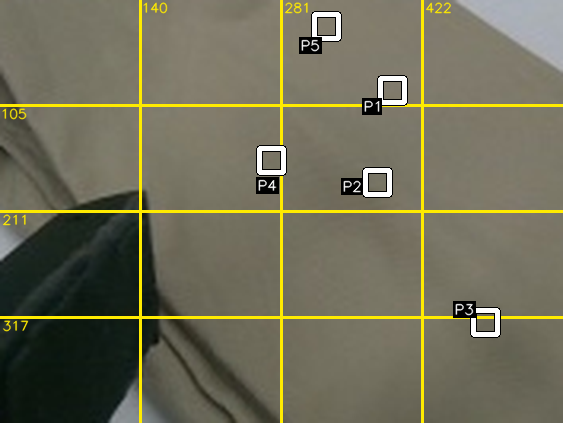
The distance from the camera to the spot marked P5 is 22.6 centimeters.
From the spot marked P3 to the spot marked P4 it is 7.2 centimeters.
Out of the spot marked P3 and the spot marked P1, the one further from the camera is the spot marked P1.
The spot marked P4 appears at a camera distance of 19.2 centimeters.
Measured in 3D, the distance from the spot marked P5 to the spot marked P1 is 3.4 centimeters.
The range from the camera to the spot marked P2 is 18.9 centimeters.
